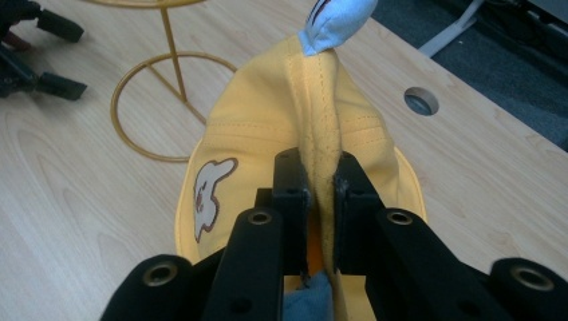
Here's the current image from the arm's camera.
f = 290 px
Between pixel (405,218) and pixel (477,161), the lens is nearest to pixel (405,218).
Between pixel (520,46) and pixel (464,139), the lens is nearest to pixel (464,139).
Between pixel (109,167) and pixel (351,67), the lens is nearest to pixel (109,167).
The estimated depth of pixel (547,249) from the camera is 31.7cm.
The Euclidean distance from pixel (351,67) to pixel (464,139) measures 17.6cm.
